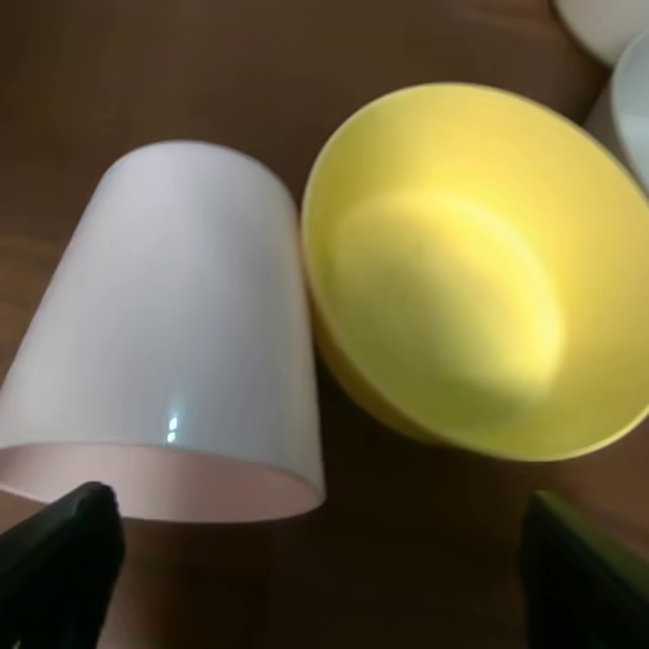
Looking down from my wrist, is the white cup near (155,404) off to my left? (Y/N)
Answer:
Y.
What forward distance along the gripper's pointing direction separates the fingertips from the white cup near (155,404)? Round it.
Answer:
~2 cm.
lateral delta fingertips to the yellow bowl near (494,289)
Round it.
Answer:
Right 7 cm.
